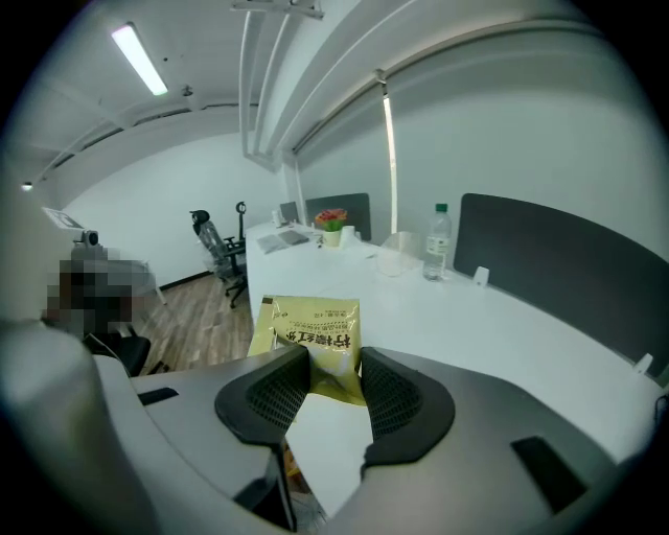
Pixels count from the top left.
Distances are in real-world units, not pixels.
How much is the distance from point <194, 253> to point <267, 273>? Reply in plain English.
About 3.04 metres, straight-line.

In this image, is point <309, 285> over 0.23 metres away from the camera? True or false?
True.

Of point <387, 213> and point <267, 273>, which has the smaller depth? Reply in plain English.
Point <267, 273> is in front.

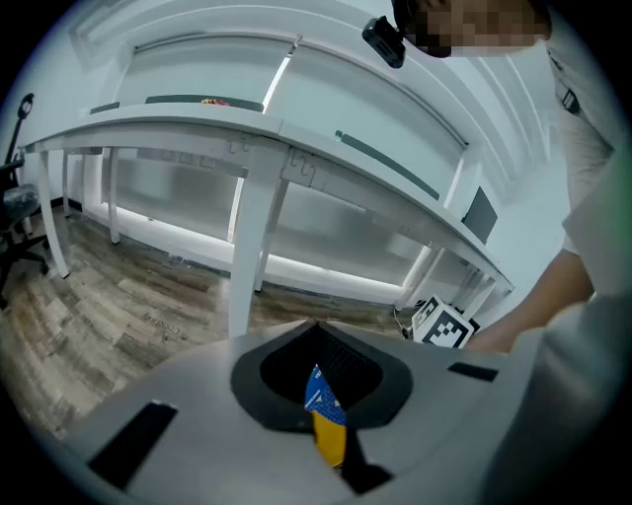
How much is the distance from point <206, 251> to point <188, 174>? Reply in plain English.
About 0.60 metres, straight-line.

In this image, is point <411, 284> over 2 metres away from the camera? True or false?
False.

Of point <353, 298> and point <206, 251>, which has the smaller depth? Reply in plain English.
Point <206, 251> is in front.

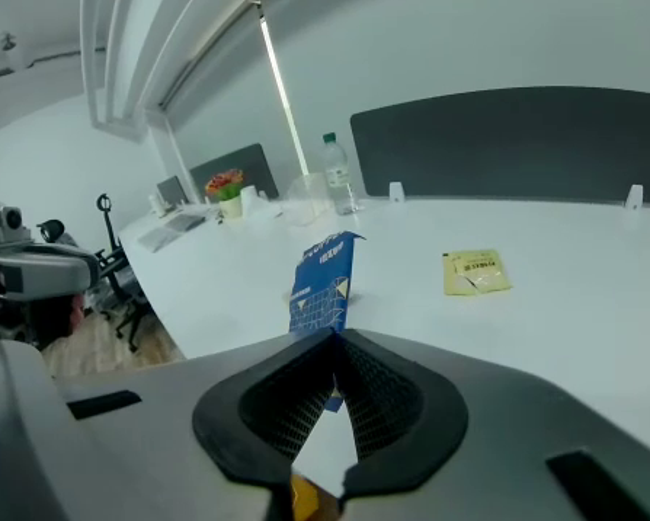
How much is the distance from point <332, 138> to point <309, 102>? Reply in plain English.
About 0.53 metres, straight-line.

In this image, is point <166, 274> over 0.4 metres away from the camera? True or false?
True.

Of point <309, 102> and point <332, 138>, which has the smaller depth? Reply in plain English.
Point <332, 138> is in front.

